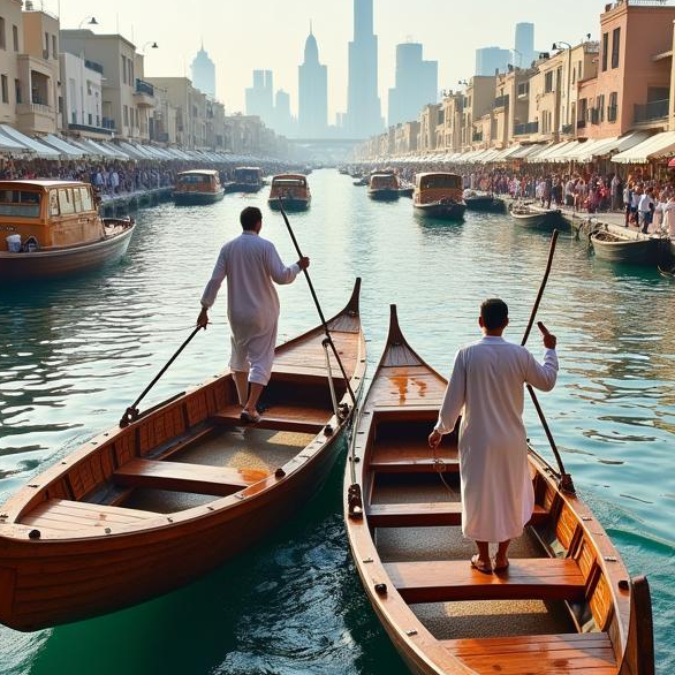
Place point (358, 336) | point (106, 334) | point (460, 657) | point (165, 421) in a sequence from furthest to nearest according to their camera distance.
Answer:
point (106, 334) → point (358, 336) → point (165, 421) → point (460, 657)

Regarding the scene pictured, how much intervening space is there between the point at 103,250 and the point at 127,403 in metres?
13.5

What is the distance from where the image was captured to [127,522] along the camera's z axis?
607 cm

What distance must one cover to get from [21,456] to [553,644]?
6610 mm

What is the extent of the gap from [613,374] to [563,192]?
37.4m

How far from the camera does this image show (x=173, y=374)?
14773 mm

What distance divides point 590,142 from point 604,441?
138 feet

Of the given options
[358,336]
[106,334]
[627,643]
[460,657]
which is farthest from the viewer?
[106,334]

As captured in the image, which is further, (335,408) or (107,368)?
(107,368)

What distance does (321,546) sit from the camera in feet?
26.0

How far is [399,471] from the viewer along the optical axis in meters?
8.14

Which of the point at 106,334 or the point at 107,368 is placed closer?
the point at 107,368

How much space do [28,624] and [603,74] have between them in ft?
173

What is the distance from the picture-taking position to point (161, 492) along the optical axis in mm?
7777

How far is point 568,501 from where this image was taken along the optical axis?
21.3 feet

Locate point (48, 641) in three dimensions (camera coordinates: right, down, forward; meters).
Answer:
(-1.81, 1.91, 6.51)

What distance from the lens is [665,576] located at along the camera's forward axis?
740 cm

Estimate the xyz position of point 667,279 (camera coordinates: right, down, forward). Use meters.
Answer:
(8.24, -1.44, 26.31)

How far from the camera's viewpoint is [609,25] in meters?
52.4

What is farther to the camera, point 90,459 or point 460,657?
point 90,459

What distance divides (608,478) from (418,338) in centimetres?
858

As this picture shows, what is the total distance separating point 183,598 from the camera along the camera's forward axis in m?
7.01

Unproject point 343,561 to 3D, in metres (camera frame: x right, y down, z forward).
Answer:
(0.05, 1.65, 7.65)
